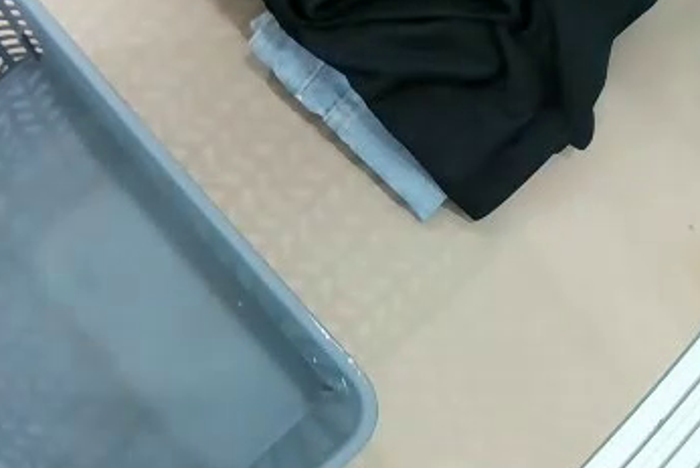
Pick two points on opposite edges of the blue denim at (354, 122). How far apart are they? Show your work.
Real span: about 15.5 cm
Edge pixels: (253, 21), (438, 206)
Span in pixels = sqrt((438 - 253)^2 + (206 - 21)^2) = 262 px
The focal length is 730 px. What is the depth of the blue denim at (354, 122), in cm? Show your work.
Distance from the camera = focal length * real span / span in pixels = 730 * 15.5 / 262 = 43.2 cm
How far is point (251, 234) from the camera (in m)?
0.426
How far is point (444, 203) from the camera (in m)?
0.437
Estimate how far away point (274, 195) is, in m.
0.428
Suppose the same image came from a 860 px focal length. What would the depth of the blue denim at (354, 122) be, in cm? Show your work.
Distance from the camera = focal length * real span / span in pixels = 860 * 15.5 / 262 = 50.9 cm
